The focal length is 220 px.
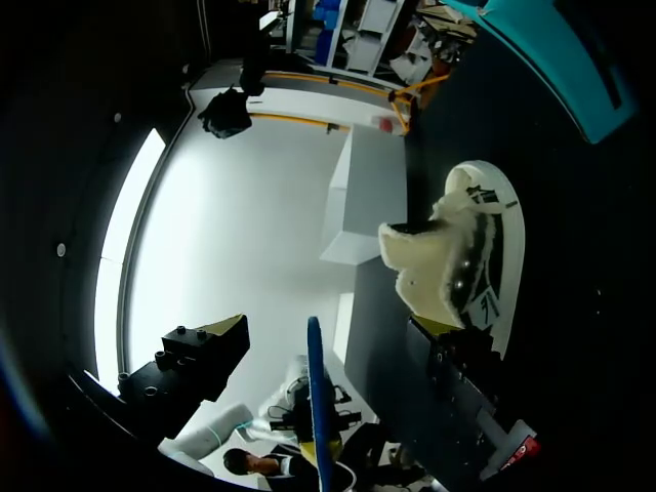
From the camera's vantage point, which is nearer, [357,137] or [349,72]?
[357,137]

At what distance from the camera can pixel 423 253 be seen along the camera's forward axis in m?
0.214

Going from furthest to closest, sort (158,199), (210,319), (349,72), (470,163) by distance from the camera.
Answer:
1. (349,72)
2. (158,199)
3. (210,319)
4. (470,163)

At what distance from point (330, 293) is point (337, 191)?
95.0cm

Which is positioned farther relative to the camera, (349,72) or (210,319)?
(349,72)

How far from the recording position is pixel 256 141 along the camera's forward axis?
5.818 ft

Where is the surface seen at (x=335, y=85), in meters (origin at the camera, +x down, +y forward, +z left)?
(-1.611, 1.791, -0.081)

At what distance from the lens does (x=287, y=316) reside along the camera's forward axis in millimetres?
1492

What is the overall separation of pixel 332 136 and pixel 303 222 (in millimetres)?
920

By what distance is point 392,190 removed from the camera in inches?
17.83

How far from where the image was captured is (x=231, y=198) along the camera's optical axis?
161.8 centimetres

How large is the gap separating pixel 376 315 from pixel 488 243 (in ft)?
1.327

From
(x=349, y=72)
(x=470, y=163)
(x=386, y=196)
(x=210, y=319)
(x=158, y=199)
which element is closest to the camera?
(x=470, y=163)

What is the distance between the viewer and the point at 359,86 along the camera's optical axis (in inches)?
59.69

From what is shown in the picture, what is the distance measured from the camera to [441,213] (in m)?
0.183

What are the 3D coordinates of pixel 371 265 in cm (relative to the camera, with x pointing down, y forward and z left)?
(6.8, 62.5, -12.9)

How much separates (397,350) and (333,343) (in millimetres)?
1256

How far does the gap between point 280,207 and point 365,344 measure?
1.335 m

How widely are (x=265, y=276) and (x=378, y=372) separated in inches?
48.97

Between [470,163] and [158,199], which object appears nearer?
[470,163]

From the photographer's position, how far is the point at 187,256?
146.3cm

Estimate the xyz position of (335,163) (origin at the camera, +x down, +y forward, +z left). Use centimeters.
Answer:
(-70.3, 182.6, -7.0)

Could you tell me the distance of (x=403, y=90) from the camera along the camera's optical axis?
1502mm
